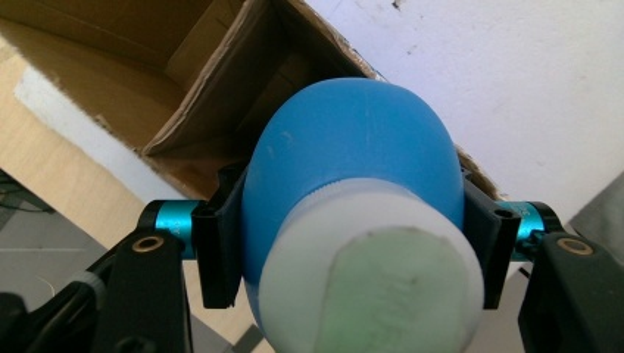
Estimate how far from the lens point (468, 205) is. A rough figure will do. approx. 9 cm
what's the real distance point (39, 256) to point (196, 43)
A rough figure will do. approx. 130 cm
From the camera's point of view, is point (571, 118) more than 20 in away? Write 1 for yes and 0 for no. 0
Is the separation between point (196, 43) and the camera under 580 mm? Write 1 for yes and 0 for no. 1
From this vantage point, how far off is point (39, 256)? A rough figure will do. approx. 115 cm
